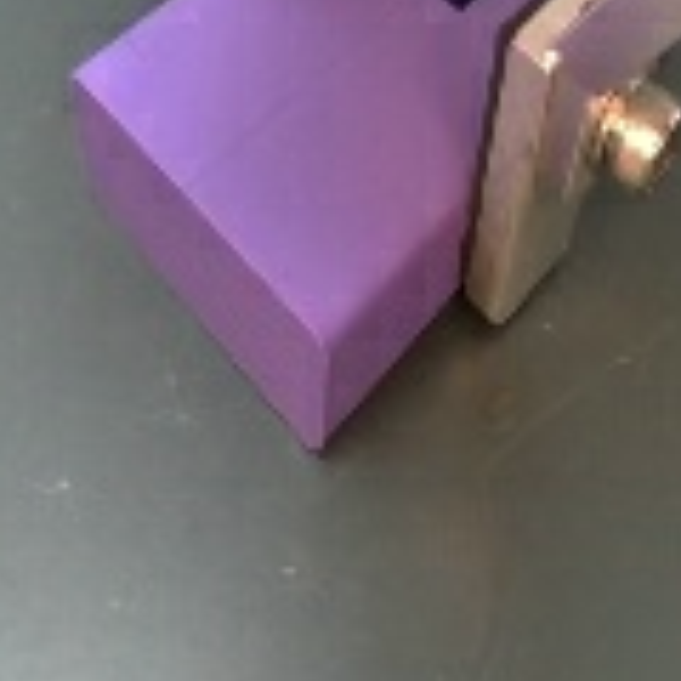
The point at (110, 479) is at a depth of 0.121 m.
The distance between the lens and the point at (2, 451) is 0.122 m.
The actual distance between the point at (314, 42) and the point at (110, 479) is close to 0.058 m.
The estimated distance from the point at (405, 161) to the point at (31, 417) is 0.059 m.
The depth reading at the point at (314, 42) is 0.136 m.
